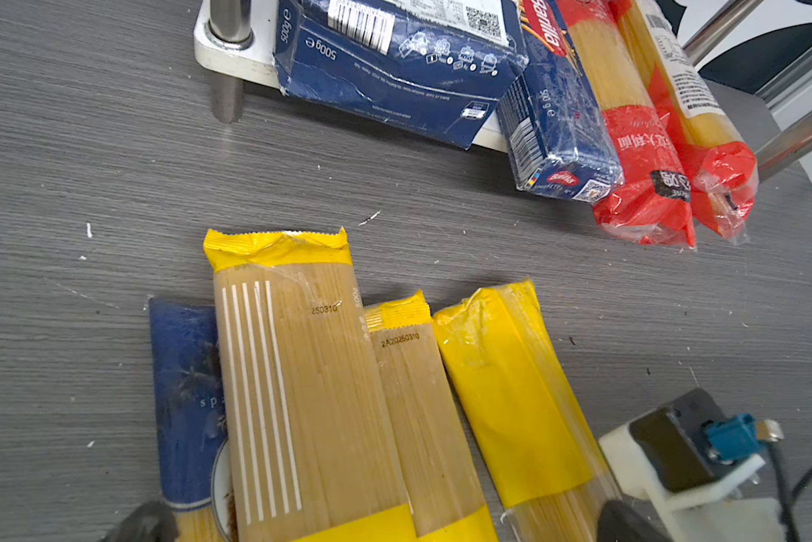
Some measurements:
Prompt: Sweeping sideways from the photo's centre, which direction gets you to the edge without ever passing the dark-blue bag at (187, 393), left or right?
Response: right

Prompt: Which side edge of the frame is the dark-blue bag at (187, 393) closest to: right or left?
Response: left

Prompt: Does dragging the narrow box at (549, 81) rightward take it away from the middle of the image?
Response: yes

